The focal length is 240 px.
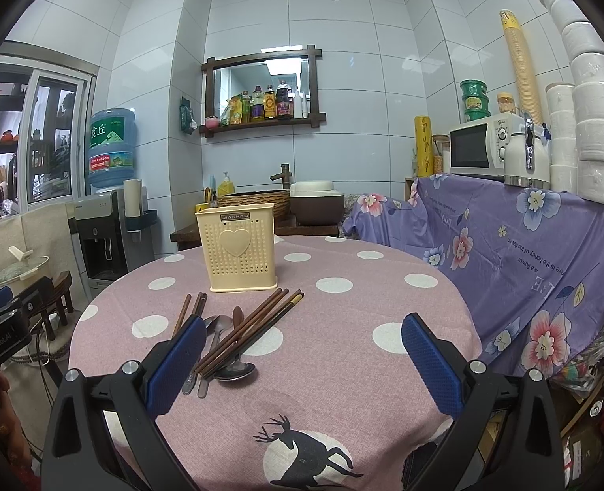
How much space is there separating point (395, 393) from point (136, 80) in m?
1.64

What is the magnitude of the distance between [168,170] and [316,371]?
1.16 meters

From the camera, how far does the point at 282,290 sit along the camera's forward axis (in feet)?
1.46

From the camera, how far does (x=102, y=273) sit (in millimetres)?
919

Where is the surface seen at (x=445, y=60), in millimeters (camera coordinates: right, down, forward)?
(820, -1058, 896)

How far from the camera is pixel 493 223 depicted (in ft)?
1.96

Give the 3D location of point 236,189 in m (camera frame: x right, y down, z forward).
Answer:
(-0.412, -0.347, 1.455)

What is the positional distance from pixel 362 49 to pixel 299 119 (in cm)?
70.3

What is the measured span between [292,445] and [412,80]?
1.81m

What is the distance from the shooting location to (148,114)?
37.38 inches

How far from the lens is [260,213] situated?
41.2 centimetres

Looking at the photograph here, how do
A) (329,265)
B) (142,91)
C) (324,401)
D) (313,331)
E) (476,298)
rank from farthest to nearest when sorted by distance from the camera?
1. (142,91)
2. (476,298)
3. (329,265)
4. (313,331)
5. (324,401)

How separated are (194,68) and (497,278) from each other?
72.13 inches

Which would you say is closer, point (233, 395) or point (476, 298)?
point (233, 395)

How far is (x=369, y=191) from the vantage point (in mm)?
1442

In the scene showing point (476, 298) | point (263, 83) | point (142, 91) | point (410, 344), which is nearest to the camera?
point (410, 344)

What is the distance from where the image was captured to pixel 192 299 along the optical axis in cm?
41.8

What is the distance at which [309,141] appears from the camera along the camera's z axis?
137.0 cm

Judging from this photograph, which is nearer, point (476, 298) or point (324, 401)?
point (324, 401)

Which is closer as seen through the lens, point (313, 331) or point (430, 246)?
point (313, 331)

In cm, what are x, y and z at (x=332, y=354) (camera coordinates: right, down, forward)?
(3.6, 13.0, 27.0)

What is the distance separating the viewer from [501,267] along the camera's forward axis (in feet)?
1.73

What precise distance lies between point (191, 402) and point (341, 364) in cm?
17.0
